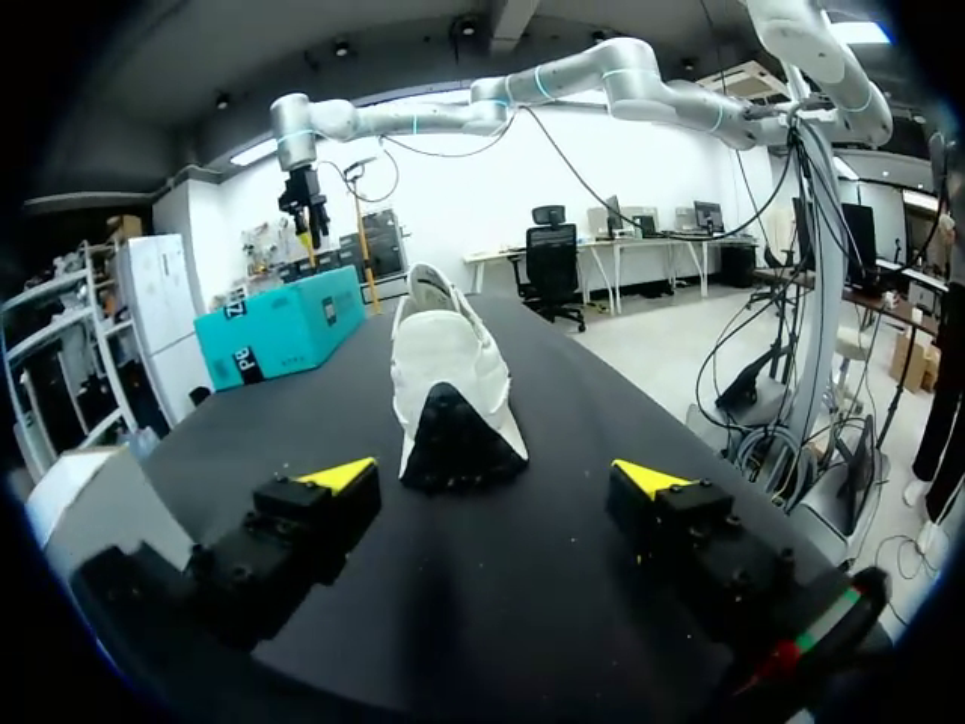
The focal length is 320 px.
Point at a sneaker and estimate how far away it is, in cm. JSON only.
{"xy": [450, 376], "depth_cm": 18.0}
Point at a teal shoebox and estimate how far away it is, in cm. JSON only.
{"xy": [279, 332], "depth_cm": 47.1}
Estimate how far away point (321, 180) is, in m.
2.594
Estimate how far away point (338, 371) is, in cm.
47.4
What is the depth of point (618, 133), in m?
2.938
